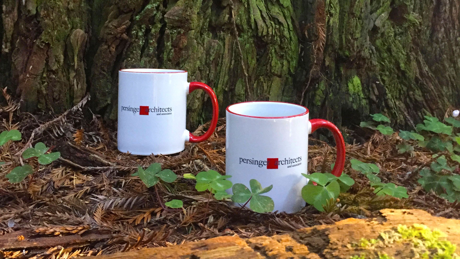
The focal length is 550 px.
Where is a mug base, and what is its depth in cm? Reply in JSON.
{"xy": [149, 154], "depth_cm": 68.9}
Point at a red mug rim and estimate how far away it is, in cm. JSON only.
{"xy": [265, 117], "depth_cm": 51.4}
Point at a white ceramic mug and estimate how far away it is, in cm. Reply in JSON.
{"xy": [274, 148], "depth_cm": 51.9}
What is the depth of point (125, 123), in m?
0.688
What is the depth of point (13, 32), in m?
0.721
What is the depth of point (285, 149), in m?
0.522
